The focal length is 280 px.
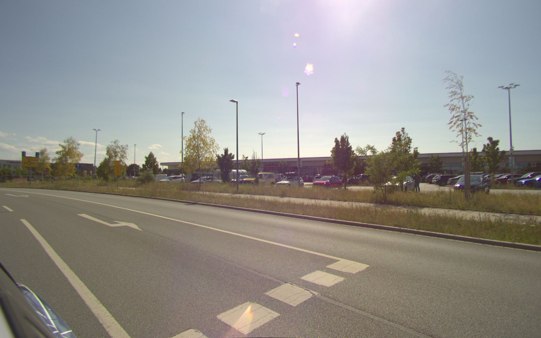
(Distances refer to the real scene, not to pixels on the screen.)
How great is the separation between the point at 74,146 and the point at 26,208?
140ft

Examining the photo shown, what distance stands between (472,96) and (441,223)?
9087 mm

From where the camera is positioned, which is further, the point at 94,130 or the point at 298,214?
the point at 94,130

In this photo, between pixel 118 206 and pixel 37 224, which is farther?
pixel 118 206

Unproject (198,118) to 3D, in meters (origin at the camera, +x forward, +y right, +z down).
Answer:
(28.61, -6.94, -4.91)

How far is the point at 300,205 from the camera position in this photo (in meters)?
13.3

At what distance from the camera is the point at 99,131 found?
5421 cm

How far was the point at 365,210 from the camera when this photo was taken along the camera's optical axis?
35.3 feet

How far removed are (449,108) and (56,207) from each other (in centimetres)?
1958

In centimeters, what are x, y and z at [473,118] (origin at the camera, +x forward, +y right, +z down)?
(1360, 1000, -234)

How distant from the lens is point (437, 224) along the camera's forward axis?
26.3 ft

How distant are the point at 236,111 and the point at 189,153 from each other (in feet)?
29.0

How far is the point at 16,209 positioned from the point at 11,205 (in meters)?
2.38

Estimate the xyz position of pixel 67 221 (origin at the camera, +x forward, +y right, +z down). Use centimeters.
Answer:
(891, -629, 165)

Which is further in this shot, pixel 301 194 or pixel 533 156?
pixel 533 156

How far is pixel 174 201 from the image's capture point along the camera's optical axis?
54.9 feet

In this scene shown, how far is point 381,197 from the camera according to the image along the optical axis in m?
14.8

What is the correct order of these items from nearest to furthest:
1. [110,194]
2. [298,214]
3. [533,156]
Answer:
[298,214] < [110,194] < [533,156]

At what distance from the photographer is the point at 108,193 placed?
23.8 meters

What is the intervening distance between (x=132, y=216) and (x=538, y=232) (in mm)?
11693

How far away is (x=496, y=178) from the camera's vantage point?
33315 millimetres

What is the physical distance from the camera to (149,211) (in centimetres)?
1204

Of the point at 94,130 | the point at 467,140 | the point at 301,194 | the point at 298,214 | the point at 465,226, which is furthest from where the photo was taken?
the point at 94,130
